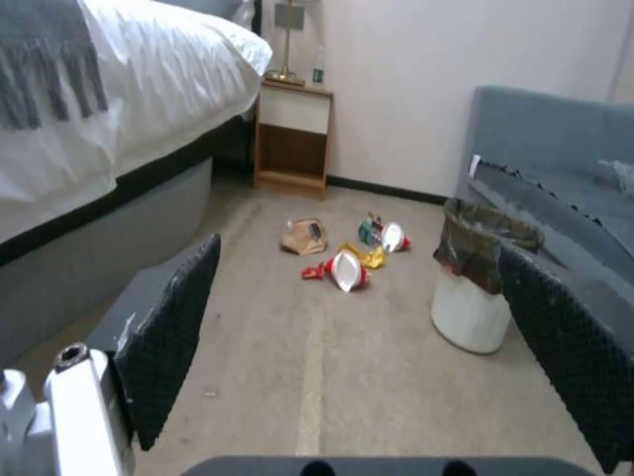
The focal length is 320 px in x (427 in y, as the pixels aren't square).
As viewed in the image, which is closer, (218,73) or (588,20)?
(218,73)

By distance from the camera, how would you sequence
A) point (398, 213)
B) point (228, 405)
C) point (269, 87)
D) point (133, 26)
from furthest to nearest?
point (398, 213)
point (269, 87)
point (133, 26)
point (228, 405)

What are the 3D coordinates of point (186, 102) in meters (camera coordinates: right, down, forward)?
(-0.381, -0.303, 0.939)

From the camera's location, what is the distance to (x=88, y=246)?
0.72m

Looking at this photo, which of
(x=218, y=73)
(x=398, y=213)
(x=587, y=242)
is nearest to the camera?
(x=587, y=242)

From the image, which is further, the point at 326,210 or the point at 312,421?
the point at 326,210

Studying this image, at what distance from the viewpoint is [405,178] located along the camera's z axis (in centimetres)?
202.7

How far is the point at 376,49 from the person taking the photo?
181.8 centimetres

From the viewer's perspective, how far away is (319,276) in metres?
1.06

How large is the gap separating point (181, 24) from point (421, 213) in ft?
4.62

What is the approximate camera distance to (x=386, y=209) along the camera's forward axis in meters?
1.81

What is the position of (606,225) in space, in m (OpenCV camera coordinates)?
(0.727, -0.031, 0.805)

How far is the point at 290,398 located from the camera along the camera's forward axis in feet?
2.14

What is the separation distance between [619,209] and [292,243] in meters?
1.03

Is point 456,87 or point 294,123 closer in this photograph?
point 294,123

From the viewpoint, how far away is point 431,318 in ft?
3.18

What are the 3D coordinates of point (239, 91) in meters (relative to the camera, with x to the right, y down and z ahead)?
(-0.329, -0.474, 1.361)

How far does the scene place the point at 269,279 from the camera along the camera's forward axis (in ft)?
3.30

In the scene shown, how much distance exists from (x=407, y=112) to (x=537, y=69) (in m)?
0.72

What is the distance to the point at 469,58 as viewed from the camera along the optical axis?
5.899 ft

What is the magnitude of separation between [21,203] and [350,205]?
1.42 metres

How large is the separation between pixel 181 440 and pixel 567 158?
2060 millimetres

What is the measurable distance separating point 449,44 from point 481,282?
4.530 ft
